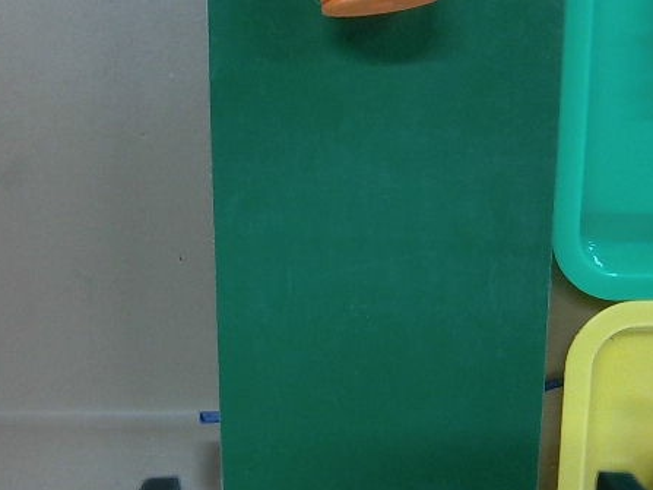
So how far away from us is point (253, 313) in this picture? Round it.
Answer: 30 centimetres or so.
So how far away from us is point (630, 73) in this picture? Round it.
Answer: 35 centimetres or so.
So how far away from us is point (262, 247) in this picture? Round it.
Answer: 29 centimetres or so.
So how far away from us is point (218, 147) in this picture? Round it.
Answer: 28 centimetres or so.
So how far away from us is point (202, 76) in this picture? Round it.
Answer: 35 centimetres or so.
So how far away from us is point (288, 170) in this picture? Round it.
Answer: 29 centimetres or so.
